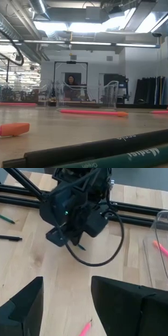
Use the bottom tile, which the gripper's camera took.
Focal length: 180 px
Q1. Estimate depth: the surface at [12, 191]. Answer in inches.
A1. Around 24.1in.

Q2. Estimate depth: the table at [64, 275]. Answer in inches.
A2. Around 19.8in.

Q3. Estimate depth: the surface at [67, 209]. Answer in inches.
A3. Around 14.0in.

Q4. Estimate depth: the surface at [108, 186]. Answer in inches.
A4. Around 19.6in.

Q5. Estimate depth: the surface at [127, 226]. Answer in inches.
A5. Around 24.8in.

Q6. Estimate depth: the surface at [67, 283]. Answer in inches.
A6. Around 19.4in.

